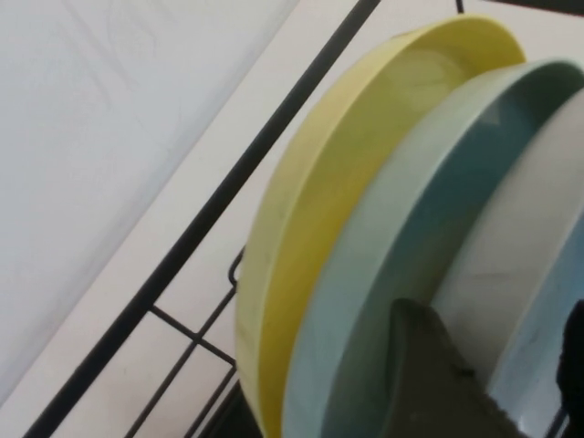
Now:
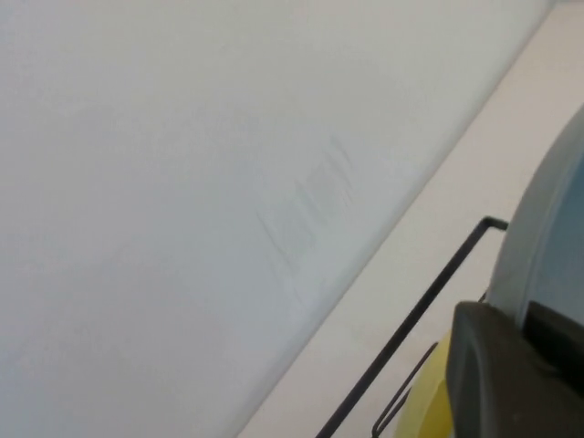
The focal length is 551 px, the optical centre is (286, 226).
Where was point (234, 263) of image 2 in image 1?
[25, 75]
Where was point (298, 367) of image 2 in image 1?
[148, 223]
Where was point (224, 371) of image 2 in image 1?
[34, 232]
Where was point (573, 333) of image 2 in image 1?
on the gripper
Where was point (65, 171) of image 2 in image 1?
out of view
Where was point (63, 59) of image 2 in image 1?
out of view
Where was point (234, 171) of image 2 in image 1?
out of view
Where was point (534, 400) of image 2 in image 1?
on the gripper
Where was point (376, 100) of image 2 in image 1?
out of view
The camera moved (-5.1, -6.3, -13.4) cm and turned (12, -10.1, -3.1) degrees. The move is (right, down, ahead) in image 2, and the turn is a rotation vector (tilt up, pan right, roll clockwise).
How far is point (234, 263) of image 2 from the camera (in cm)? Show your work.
Same point in image 1: (25, 75)
Lens distortion: small
Without the rotation = (25, 75) rotated by (-12, 10.1, 3.1) degrees = (147, 190)
Shift in x = 147 - 234 = -87 px
Pixels from centre = 147 - 286 = -139 px
Depth = (focal length * move right - pixels from centre * move ahead) / shift = (551 * (-5.1) - (-139) * (-13.4)) / (-87) = (-2810.1 - 1862.6) / (-87) = -4672.7 / (-87) = 53.7 cm
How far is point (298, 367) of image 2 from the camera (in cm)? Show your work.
Same point in image 1: (148, 223)
Lens distortion: small
Without the rotation = (148, 223) rotated by (-12, 10.1, 3.1) degrees = (244, 334)
Shift in x = 244 - 298 = -54 px
Pixels from centre = 244 - 286 = -42 px
Depth = (focal length * move right - pixels from centre * move ahead) / shift = (551 * (-5.1) - (-42) * (-13.4)) / (-54) = (-2810.1 - 562.8) / (-54) = -3372.9 / (-54) = 62.5 cm
